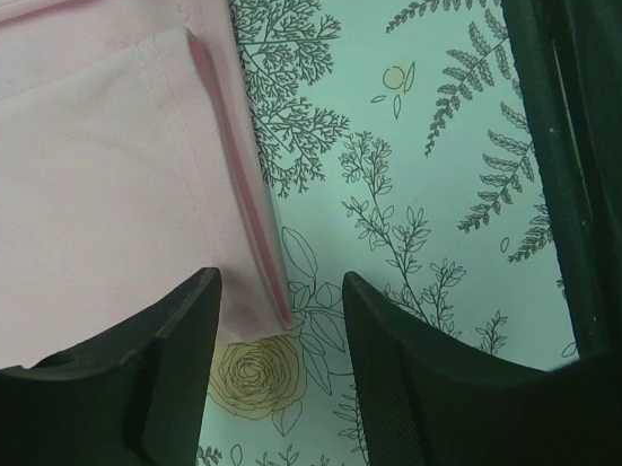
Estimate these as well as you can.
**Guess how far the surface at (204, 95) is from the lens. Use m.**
0.148 m.

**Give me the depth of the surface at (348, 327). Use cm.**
13.4 cm.

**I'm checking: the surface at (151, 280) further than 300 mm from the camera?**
No.

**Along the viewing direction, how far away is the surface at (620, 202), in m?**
0.151 m.

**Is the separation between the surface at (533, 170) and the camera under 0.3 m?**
Yes.

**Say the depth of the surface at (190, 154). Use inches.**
6.1 in.

